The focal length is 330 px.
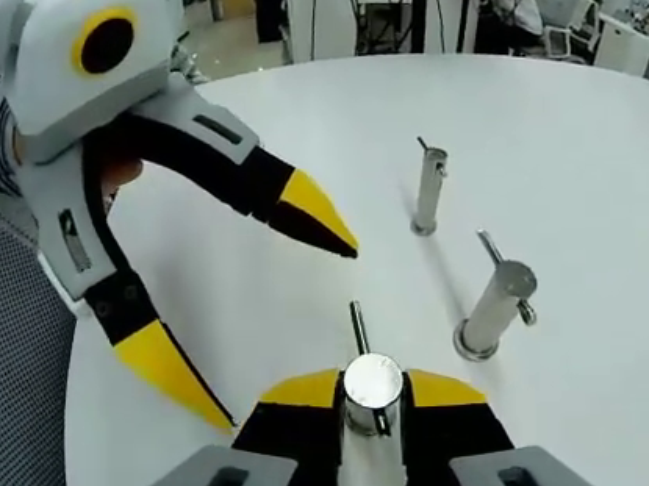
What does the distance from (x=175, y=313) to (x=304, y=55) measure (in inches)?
77.84

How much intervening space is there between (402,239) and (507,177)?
12.2 centimetres

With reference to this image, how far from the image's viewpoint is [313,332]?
0.592 ft

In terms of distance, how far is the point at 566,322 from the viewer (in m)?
0.160

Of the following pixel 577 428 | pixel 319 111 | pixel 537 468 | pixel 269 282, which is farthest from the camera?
pixel 319 111

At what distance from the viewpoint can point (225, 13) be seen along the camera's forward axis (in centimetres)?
389.4

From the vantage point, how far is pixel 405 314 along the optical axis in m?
0.182

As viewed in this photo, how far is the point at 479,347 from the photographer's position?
0.151m

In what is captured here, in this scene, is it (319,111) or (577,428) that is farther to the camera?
(319,111)

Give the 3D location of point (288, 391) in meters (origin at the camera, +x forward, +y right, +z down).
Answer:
(0.096, -0.012, 0.046)

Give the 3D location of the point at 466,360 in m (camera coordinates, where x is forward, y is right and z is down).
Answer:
(0.158, 0.075, 0.064)

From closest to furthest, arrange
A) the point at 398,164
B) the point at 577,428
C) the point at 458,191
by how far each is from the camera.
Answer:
the point at 577,428
the point at 458,191
the point at 398,164

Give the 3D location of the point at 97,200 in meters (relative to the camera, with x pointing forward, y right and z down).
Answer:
(0.109, -0.091, -0.015)

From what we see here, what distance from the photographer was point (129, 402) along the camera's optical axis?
15.6cm

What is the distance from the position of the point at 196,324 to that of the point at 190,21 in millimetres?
5908

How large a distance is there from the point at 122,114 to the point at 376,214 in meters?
0.176

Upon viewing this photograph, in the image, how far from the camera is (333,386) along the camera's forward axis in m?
0.099

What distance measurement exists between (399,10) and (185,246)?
90.77 inches

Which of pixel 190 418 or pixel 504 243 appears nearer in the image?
pixel 190 418

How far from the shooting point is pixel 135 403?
0.155m

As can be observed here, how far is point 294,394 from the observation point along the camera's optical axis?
94 mm

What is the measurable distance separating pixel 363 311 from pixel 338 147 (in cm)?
16.6

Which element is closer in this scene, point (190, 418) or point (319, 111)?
point (190, 418)
